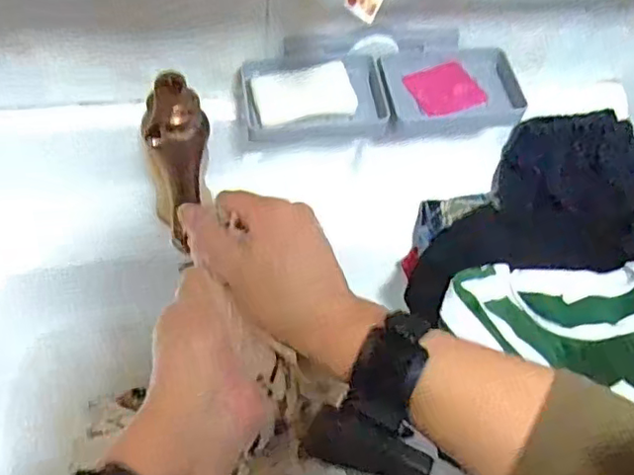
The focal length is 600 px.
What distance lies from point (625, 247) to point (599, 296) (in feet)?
0.195

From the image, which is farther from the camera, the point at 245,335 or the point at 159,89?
the point at 159,89

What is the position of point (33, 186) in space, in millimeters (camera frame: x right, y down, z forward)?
(-315, -57, 668)

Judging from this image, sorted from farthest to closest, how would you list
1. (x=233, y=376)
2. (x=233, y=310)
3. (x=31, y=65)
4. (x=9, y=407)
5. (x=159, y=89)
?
(x=9, y=407)
(x=31, y=65)
(x=159, y=89)
(x=233, y=310)
(x=233, y=376)

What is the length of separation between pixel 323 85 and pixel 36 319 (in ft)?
1.339

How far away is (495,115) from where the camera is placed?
57.0 cm

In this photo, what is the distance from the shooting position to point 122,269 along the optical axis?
736 mm

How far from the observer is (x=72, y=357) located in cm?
69.0

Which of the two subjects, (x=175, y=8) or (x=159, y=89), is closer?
(x=159, y=89)

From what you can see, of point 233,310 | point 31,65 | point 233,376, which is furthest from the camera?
point 31,65

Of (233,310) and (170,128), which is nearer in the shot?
(233,310)

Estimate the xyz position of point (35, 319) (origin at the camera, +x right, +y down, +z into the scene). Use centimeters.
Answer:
(-31.2, 9.1, 66.6)

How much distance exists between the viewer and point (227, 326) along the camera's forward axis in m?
0.342

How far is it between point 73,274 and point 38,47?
258 mm

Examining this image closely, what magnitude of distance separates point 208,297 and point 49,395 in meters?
0.416

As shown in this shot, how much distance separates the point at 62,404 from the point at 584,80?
70.5cm

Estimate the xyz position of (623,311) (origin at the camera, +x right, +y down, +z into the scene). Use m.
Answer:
(0.315, 0.076, 0.621)

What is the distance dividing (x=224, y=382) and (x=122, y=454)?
0.194ft

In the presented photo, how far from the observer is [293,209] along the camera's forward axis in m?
0.373

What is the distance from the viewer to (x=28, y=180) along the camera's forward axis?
663 millimetres

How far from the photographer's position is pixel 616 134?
2.136 ft

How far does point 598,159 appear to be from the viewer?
25.84 inches

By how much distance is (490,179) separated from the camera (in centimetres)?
70.6
